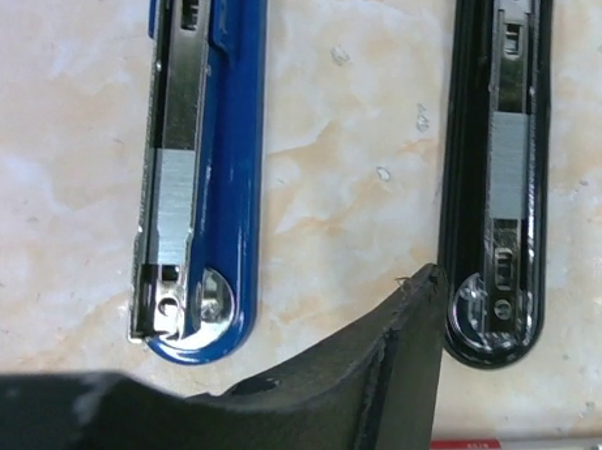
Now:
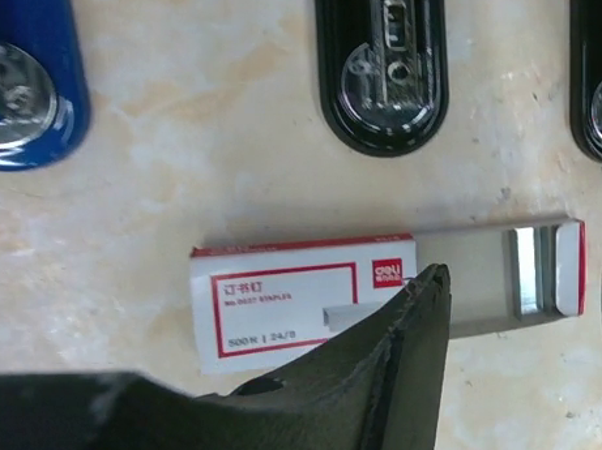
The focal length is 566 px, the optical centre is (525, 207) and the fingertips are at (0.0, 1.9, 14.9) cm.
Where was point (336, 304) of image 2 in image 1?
out of view
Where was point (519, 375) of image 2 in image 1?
out of view
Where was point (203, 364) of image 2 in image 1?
out of view
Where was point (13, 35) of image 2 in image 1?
[215, 262]
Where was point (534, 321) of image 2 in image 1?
out of view
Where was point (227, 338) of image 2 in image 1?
out of view
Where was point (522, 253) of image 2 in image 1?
out of view
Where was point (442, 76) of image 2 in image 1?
[539, 303]
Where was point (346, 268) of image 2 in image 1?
out of view
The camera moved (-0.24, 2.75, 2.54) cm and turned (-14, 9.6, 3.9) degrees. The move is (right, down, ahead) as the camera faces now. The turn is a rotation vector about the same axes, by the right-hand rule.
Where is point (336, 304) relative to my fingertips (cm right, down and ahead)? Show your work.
Same point in image 1: out of view, so can't triangulate
Estimated depth ~ 18.5 cm
Right of the camera = (x - centre x) * depth / focal length = (336 - 525) * 18.5 / 566 = -6.2 cm
Down from the camera = (y - centre y) * depth / focal length = (304 - 207) * 18.5 / 566 = 3.2 cm
Offset = (right, down, depth) - fingertips = (-6.2, 3.2, 18.5) - (0.0, 1.9, 14.9) = (-6.2, 1.3, 3.6) cm
Between the fingers? no
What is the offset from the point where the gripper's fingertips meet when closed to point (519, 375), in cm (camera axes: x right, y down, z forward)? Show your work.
Same point in image 1: out of view, so can't triangulate
Estimated depth ~ 22.8 cm
Right of the camera = (x - centre x) * depth / focal length = (519 - 525) * 22.8 / 566 = -0.2 cm
Down from the camera = (y - centre y) * depth / focal length = (375 - 207) * 22.8 / 566 = 6.8 cm
Offset = (right, down, depth) - fingertips = (-0.2, 6.8, 22.8) - (0.0, 1.9, 14.9) = (-0.2, 4.9, 7.9) cm
Between the fingers? no
